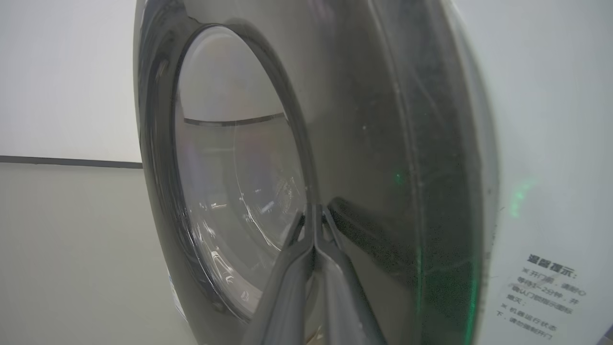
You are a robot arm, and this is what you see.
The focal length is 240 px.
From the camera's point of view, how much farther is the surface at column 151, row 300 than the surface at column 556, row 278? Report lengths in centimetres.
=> The camera's distance to the surface at column 151, row 300 is greater than its distance to the surface at column 556, row 278 by 49.4cm.
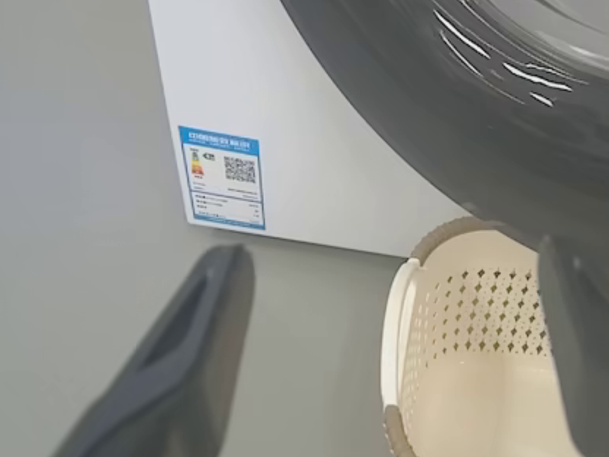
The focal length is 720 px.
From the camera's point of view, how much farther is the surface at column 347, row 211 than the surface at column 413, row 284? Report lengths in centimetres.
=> The camera's distance to the surface at column 347, row 211 is greater than its distance to the surface at column 413, row 284 by 12.7cm.
